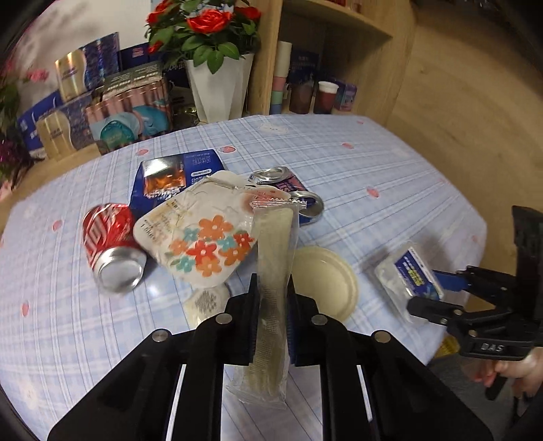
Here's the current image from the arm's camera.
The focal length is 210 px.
Measured from the camera, the spot at pixel (350, 170) is 36.2 centimetres away.
The image puts the spot at pixel (205, 127) at a depth of 41.9 centimetres.
In the depth comparison of the spot at pixel (356, 250) and the spot at pixel (304, 145), the closer one is the spot at pixel (356, 250).
The depth offset of the spot at pixel (423, 199) relative to the spot at pixel (128, 303) is 17.0 centimetres.
From the lens, the spot at pixel (221, 80) is about 37.9 centimetres away.
The spot at pixel (304, 145) lies at a distance from the spot at pixel (128, 303) of about 40.1 centimetres.
